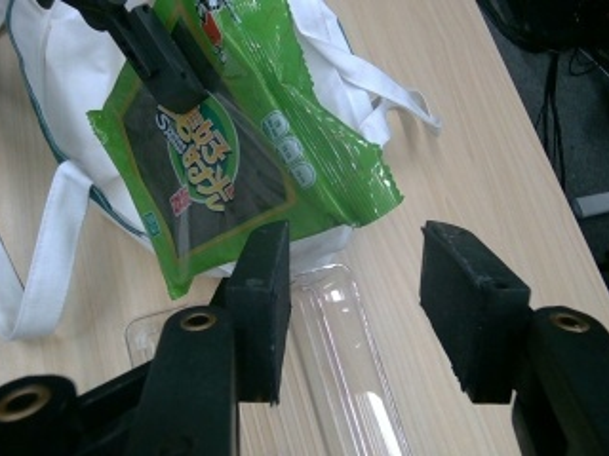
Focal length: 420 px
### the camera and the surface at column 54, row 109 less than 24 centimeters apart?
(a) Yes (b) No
(b) No

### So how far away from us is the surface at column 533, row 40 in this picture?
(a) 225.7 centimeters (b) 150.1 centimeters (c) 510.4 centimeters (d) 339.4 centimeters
(b) 150.1 centimeters

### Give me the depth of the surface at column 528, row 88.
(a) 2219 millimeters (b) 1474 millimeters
(b) 1474 millimeters

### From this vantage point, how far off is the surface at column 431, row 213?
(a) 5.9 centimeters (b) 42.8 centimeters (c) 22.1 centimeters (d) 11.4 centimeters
(b) 42.8 centimeters

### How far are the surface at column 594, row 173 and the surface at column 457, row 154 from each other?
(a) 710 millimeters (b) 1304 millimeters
(b) 1304 millimeters

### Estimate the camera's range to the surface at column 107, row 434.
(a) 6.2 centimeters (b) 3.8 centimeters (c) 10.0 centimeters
(a) 6.2 centimeters

